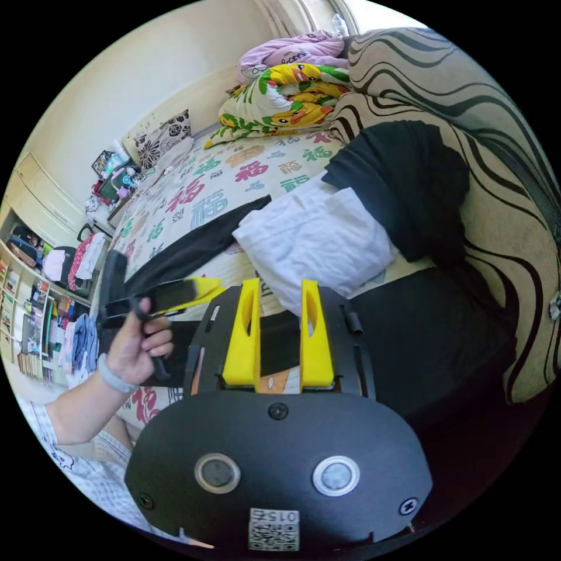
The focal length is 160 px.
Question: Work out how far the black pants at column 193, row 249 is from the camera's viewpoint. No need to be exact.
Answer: 13in

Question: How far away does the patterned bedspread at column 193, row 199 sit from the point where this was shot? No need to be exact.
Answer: 17in

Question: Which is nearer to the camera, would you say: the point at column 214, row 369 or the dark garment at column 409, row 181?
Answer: The point at column 214, row 369

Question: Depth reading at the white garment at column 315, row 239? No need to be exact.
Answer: 7in

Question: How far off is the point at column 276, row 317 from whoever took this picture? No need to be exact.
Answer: 9in

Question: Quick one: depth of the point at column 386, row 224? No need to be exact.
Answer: 7in

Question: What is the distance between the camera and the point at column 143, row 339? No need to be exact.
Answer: 7in

